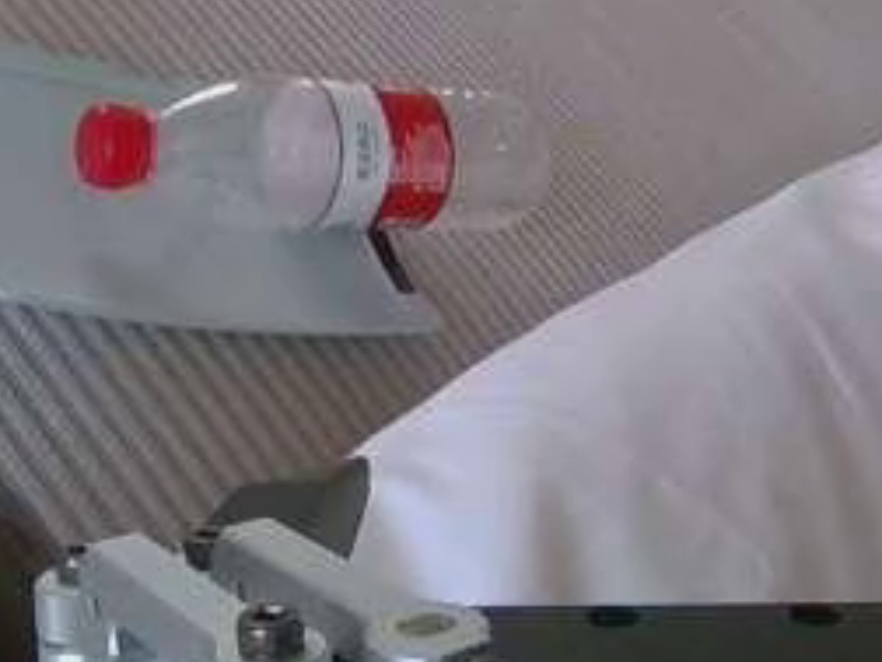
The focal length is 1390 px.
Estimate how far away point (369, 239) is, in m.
0.605
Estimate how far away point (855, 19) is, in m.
1.245
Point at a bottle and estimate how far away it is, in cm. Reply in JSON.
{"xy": [281, 152], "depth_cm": 54.5}
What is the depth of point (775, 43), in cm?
109.0
